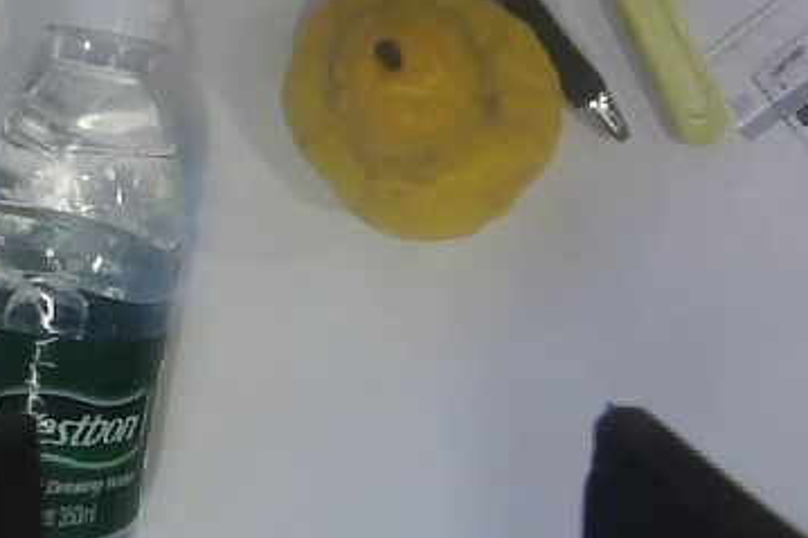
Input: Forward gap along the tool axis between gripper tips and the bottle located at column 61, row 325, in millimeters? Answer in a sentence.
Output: The along-axis distance from the fingertips to the bottle located at column 61, row 325 works out to 146mm.
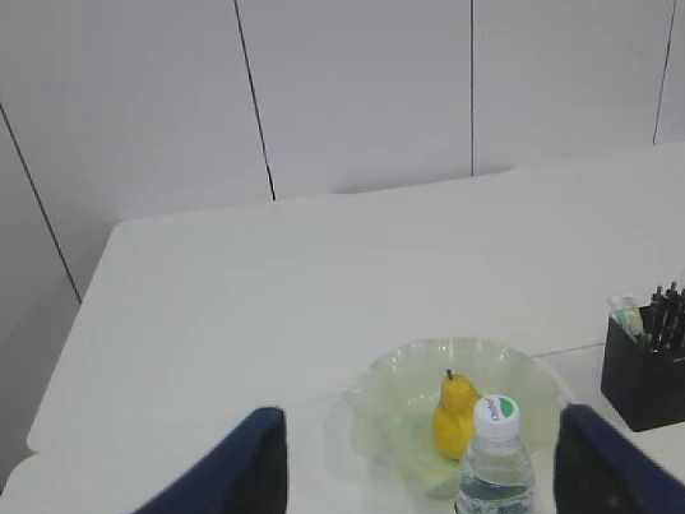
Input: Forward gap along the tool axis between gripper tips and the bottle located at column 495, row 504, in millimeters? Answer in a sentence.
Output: The along-axis distance from the fingertips to the bottle located at column 495, row 504 works out to 266mm.
